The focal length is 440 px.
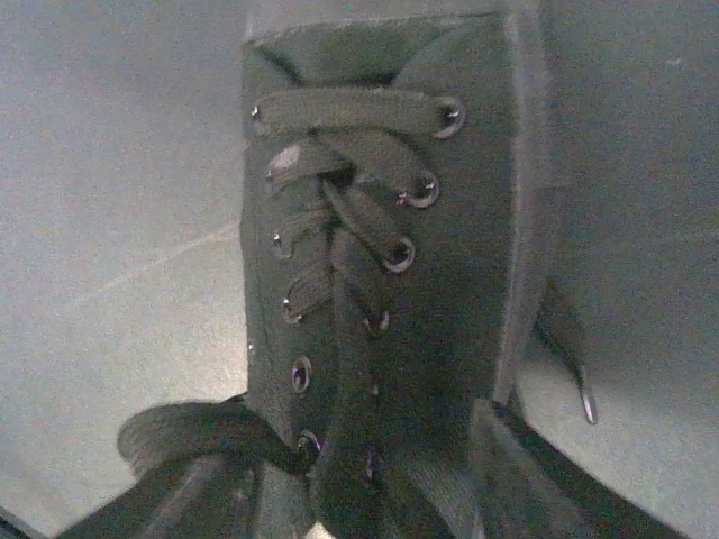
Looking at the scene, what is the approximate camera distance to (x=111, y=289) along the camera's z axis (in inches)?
7.50

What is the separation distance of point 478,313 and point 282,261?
0.154 feet

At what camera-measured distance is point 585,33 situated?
123 mm

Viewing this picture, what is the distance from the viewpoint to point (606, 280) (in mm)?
126

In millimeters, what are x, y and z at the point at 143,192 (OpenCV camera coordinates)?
(-88, -32, 181)

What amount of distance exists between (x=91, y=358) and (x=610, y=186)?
0.216 m

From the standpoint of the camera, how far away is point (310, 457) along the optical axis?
90 millimetres

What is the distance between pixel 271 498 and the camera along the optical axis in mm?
93

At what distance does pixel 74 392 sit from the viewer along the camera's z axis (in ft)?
0.668

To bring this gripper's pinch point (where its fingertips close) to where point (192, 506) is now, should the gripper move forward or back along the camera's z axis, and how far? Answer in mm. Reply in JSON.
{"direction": "back", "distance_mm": 39}

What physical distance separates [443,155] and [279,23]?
98 millimetres

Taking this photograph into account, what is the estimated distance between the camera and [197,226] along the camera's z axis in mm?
173

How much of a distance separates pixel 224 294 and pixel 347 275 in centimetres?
9.1

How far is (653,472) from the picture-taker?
12.7 cm

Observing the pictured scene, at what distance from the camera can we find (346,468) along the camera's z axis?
0.278 feet

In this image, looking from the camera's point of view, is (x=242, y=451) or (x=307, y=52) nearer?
(x=242, y=451)

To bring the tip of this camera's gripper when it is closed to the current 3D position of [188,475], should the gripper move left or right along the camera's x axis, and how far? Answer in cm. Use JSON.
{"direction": "left", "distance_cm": 2.6}

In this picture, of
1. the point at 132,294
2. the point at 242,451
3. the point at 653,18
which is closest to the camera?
the point at 242,451

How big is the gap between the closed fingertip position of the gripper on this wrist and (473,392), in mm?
25

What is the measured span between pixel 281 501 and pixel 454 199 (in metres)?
0.074

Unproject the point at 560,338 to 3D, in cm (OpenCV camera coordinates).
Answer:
(6.2, 2.0, 13.2)

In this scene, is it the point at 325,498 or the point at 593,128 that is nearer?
the point at 325,498

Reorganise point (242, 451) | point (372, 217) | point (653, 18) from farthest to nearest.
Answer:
point (653, 18) → point (372, 217) → point (242, 451)

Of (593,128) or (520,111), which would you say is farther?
(593,128)

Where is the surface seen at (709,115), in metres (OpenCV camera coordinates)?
(0.094, -0.041, 0.115)

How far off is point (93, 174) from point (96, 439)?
0.121 metres

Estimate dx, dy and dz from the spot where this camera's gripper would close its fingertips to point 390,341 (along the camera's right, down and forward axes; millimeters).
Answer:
(5, -18, 1)
